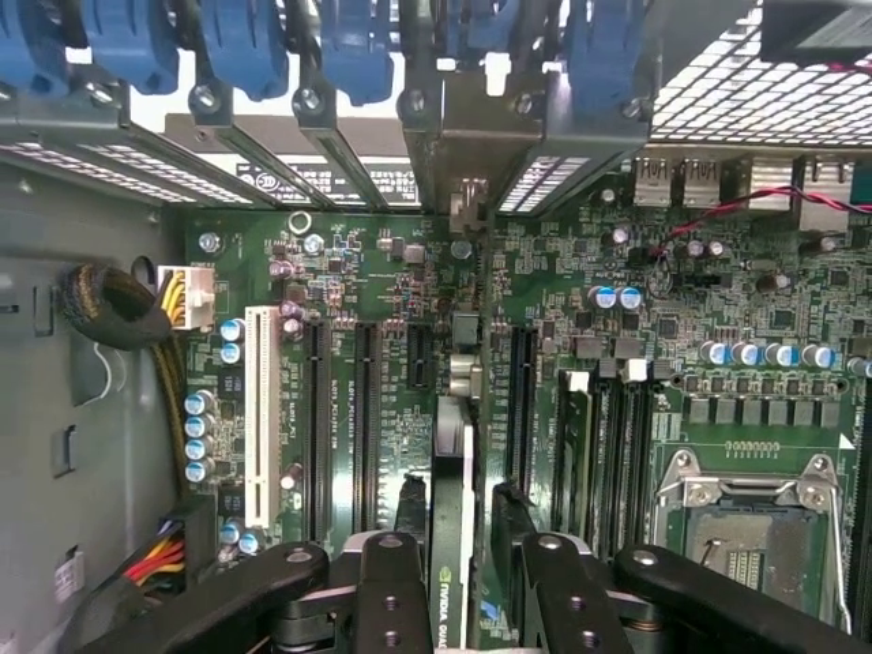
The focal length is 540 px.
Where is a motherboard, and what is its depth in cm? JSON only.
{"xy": [668, 401], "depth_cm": 21.5}
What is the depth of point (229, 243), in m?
0.213
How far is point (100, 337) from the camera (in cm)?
15.5
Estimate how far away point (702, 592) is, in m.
0.088
